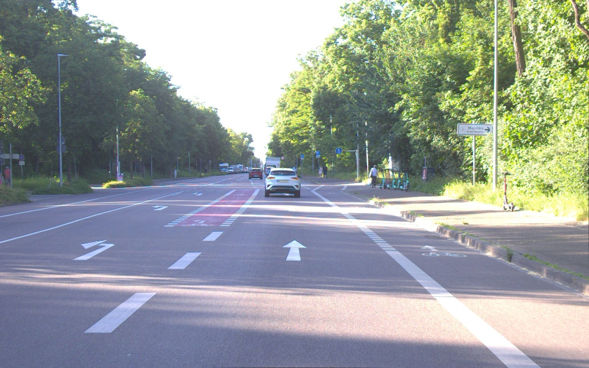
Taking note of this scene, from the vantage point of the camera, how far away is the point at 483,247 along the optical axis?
2155 cm

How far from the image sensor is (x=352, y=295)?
12916mm

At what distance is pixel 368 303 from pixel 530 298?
2145mm

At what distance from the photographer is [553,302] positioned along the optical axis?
12.4 m

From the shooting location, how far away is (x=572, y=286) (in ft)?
47.3

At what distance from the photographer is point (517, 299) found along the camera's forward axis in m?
12.7

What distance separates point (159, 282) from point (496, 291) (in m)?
4.40

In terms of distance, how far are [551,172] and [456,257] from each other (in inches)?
600

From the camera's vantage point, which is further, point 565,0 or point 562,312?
point 565,0

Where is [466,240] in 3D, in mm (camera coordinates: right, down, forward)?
(3936, 1348, 23758)

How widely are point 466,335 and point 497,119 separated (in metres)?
39.3

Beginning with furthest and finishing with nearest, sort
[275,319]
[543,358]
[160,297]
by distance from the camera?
1. [160,297]
2. [275,319]
3. [543,358]

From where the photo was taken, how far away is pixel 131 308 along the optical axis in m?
11.3

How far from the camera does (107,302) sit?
11842mm

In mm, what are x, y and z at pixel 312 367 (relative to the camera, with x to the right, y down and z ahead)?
(152, 1436, 8094)

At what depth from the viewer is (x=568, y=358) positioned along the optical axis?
8719 mm

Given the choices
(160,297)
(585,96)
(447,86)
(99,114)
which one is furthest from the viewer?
(99,114)

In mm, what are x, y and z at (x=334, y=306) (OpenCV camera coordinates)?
(462, 1387, 11646)

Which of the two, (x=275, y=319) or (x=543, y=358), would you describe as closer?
(x=543, y=358)

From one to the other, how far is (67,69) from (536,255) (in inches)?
2066

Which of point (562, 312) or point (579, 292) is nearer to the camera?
point (562, 312)

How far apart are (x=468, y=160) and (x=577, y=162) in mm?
20849

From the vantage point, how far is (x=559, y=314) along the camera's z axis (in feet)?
37.3
